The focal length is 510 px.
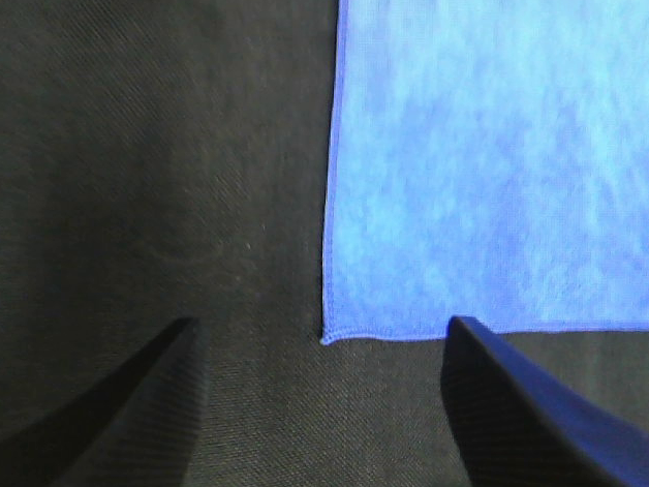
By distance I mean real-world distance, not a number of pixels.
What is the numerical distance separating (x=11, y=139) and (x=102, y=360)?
0.089 m

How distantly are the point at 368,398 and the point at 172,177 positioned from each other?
0.472 feet

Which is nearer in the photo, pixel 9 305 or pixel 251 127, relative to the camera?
pixel 9 305

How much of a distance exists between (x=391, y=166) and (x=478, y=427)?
0.187 meters

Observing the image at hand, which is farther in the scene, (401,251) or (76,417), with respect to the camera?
(401,251)

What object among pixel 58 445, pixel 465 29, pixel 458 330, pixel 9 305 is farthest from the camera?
pixel 465 29

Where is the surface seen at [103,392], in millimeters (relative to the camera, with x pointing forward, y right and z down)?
(85, -36, 24)

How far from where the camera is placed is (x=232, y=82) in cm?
22.9

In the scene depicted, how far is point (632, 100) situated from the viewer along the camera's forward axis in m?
0.378

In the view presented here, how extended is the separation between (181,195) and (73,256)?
0.156 feet

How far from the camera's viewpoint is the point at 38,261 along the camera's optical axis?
0.627 ft

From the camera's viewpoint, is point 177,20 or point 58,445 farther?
point 177,20

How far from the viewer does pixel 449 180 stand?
0.292 m

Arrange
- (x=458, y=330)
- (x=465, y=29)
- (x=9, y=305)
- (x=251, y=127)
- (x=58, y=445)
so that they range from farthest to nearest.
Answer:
(x=465, y=29), (x=251, y=127), (x=9, y=305), (x=458, y=330), (x=58, y=445)

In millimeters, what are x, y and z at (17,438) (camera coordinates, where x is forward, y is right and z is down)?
(72, -42, 27)

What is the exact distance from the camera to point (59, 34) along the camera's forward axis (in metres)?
0.196

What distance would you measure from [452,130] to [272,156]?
116mm

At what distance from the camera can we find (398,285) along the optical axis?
0.272 meters

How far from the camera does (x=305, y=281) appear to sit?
245 mm

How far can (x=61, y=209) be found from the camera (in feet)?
0.639

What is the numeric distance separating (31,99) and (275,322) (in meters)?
0.134

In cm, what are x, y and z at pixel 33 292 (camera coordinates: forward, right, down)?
(19.0, -10.7, 1.8)

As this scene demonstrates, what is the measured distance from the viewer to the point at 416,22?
11.11 inches
